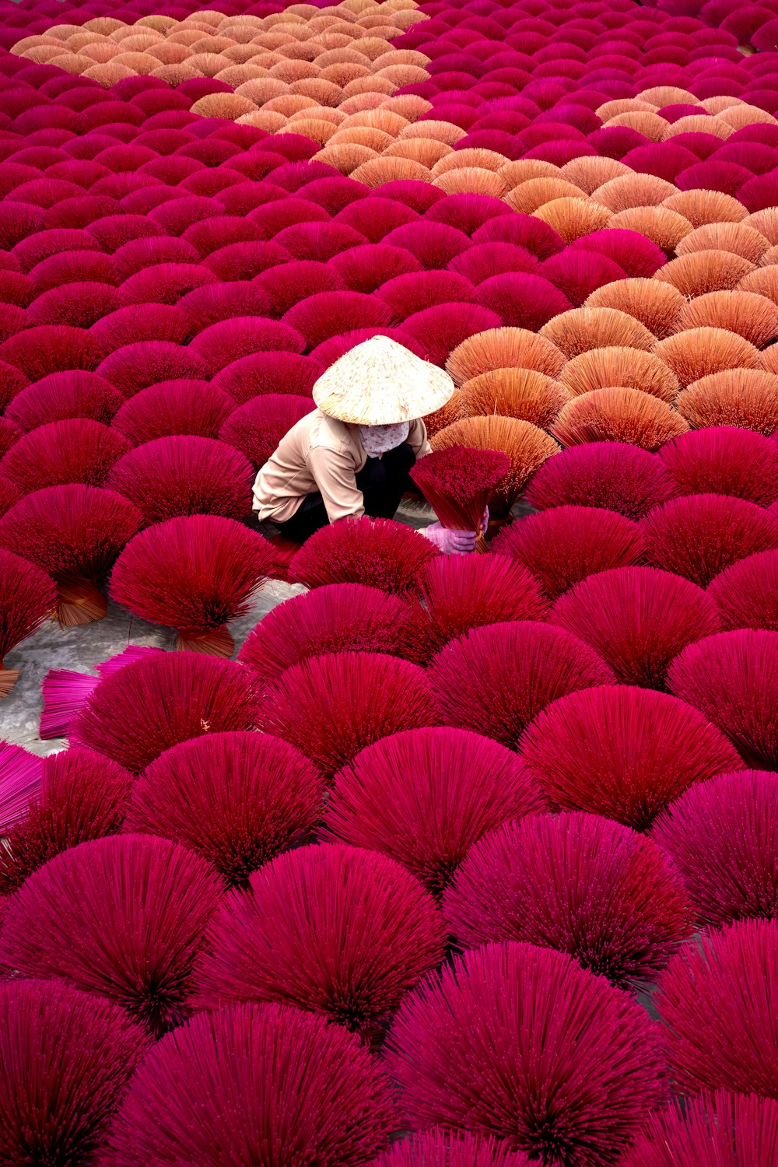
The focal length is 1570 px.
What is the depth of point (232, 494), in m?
4.926
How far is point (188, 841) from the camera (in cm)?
359.9
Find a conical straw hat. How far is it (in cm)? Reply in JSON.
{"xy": [382, 385], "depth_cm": 465.6}
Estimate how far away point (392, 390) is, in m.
4.656
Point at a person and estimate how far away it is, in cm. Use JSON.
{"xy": [356, 446], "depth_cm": 488.5}
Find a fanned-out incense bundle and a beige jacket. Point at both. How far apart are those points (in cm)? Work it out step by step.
Fanned-out incense bundle: at (460, 485), depth ~ 448.2 cm
Beige jacket: at (319, 468), depth ~ 479.2 cm
Offset in the image plane ~ 42.5 cm
Depth offset = 479.2 - 448.2 = 31.0 cm
Distance = sqrt(offset in the image plane**2 + depth offset**2) = sqrt(42.5**2 + 31.0**2) = 52.6 cm
